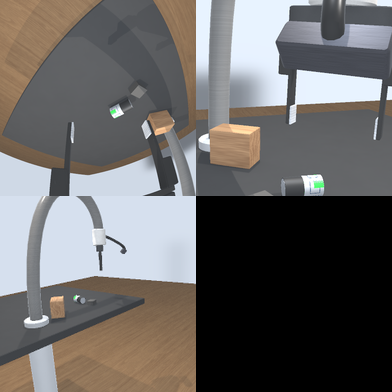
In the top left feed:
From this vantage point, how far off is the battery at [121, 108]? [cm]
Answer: Depth: 30.3 centimetres.
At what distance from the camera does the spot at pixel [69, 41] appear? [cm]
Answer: 19.4 centimetres, roughly.
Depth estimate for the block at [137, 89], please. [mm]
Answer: About 276 millimetres from the camera.
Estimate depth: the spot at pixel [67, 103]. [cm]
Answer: Looks like 30.4 centimetres.
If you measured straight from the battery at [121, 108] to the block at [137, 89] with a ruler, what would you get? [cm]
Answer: I get 6.8 centimetres.
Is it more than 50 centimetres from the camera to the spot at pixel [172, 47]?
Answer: no
